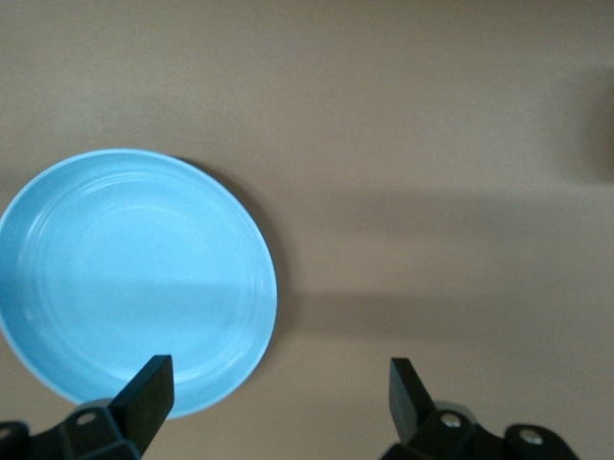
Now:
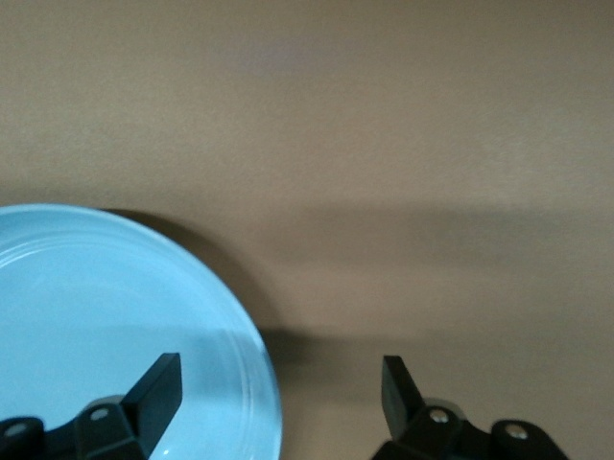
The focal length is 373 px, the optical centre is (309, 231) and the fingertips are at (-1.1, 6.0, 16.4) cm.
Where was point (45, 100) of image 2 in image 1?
[114, 78]
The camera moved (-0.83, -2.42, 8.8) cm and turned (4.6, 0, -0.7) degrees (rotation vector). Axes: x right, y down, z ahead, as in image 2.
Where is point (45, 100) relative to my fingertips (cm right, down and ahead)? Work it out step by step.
In image 1: (114, 78)
Lens distortion: small
Corrected for the turn = (114, 78) rotated by (-4.6, 0, 0.7) degrees = (121, 110)
Disparity in x = 121 - 45 = 76 px
Pixels from centre = 121 - 309 = -188 px
Depth = (focal length × move right - pixels from centre × move ahead) / disparity = (373 × (-0.83) - (-188) × 8.8) / 76 = (-309.59 - (-1654.4)) / 76 = 1344.81 / 76 = 17.7 cm
Right of the camera ≈ -12.7 cm
Down from the camera ≈ -6.3 cm
Offset = (right, down, depth) - fingertips = (-12.7, -6.3, 17.7) - (-1.1, 6.0, 16.4) = (-11.6, -12.3, 1.3) cm
Is that point where the fingertips would close? no
